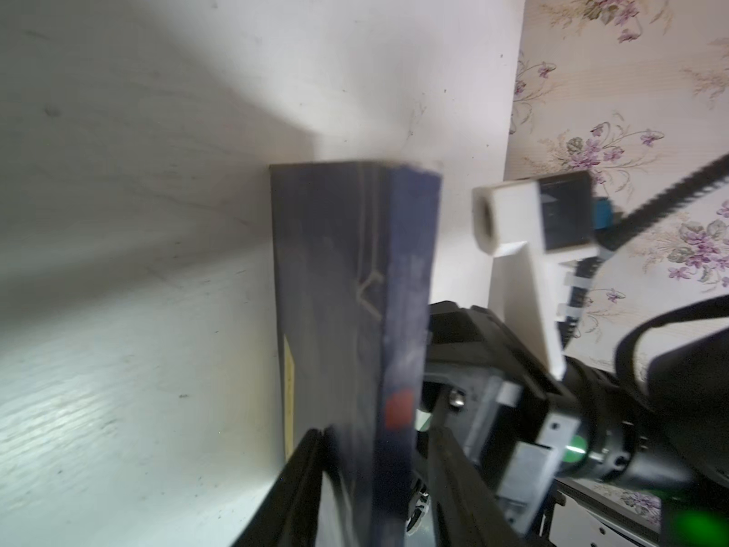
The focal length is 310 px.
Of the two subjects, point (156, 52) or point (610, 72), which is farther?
point (610, 72)

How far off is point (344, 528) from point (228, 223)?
0.118 meters

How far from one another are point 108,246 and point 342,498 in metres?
0.109

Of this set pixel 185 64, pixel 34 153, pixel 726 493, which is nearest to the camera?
pixel 34 153

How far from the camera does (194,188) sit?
5.06 inches

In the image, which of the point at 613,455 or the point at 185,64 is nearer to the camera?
the point at 185,64

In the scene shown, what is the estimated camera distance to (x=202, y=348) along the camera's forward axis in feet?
0.476

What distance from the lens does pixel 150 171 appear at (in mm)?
116

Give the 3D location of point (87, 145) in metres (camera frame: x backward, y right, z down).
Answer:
(-0.102, -0.088, -0.038)

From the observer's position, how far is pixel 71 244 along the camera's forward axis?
104mm

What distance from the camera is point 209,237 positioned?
0.137m

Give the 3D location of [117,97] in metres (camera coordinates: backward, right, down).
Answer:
(-0.105, -0.081, -0.054)

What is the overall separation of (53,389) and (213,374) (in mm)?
54

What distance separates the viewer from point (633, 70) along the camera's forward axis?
418 millimetres

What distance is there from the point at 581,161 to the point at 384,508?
0.589 metres

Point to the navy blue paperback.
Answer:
(351, 284)

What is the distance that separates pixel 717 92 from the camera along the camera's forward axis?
37.5cm

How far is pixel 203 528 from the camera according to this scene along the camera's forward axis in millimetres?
164
